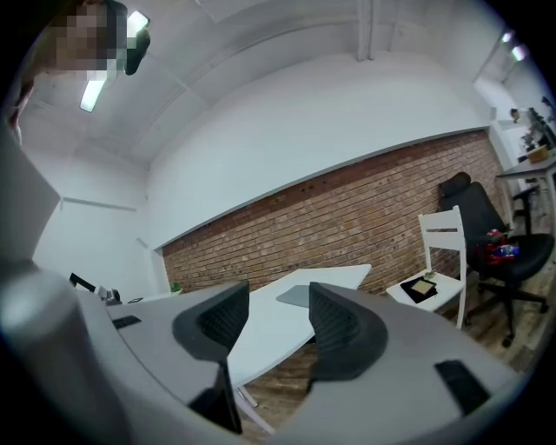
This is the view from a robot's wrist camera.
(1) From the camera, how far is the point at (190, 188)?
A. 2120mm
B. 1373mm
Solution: B. 1373mm
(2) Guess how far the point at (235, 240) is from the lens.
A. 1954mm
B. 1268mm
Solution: B. 1268mm
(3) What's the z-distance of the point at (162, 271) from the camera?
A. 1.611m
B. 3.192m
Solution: A. 1.611m
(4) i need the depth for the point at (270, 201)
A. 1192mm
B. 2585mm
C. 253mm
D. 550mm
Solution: A. 1192mm
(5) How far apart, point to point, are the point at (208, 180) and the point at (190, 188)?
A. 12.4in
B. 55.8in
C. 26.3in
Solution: A. 12.4in
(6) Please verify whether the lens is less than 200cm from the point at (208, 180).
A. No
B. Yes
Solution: B. Yes
